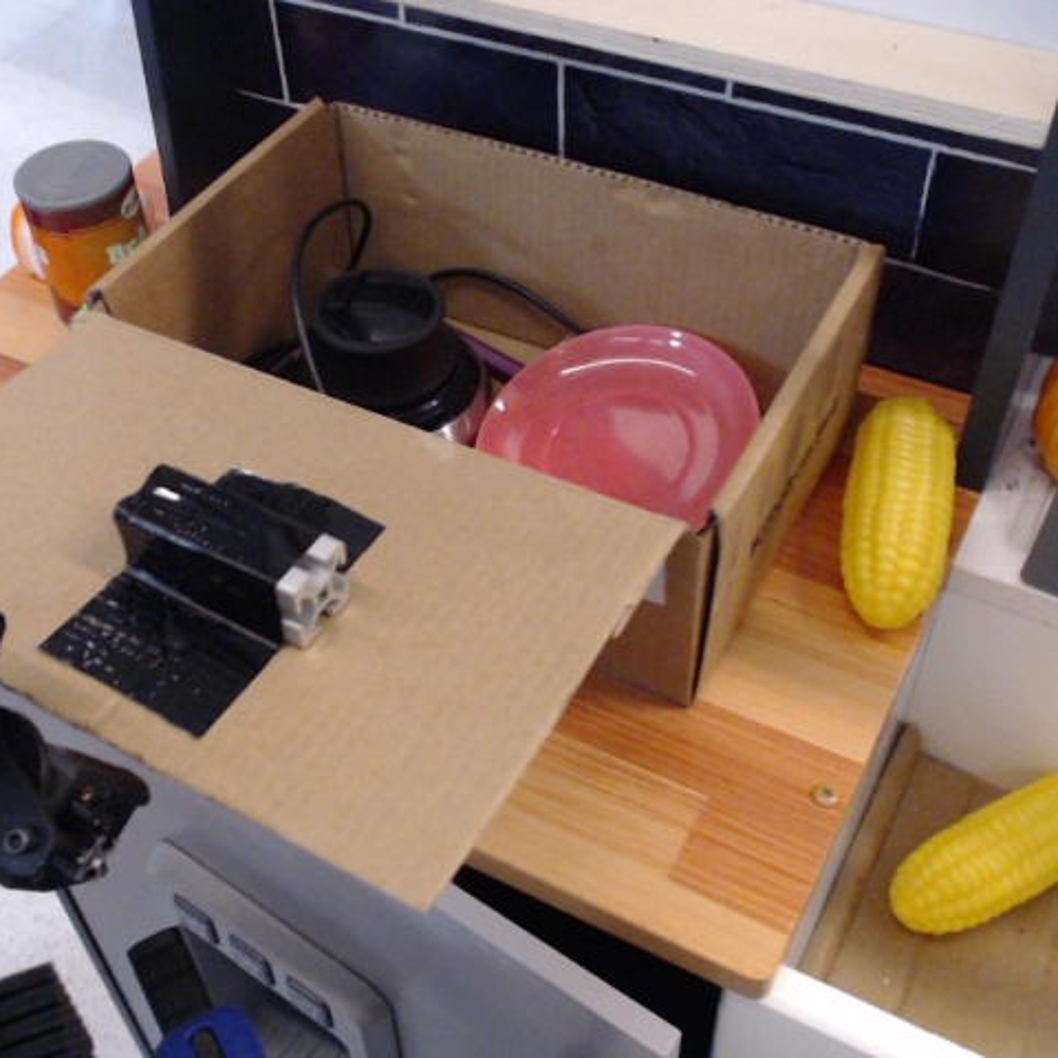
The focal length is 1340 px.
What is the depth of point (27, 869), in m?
0.287
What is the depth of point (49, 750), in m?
0.293
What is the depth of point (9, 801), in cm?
27.2
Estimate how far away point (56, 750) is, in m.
0.297
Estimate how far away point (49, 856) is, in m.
0.286
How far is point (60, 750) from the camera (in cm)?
30.0
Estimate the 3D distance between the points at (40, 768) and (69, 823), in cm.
1.3
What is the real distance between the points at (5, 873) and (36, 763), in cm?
2.4
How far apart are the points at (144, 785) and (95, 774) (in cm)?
3.1
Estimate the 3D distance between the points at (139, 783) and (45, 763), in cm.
3.8
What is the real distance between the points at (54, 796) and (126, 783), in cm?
2.9
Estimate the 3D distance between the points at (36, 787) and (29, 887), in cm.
2.3
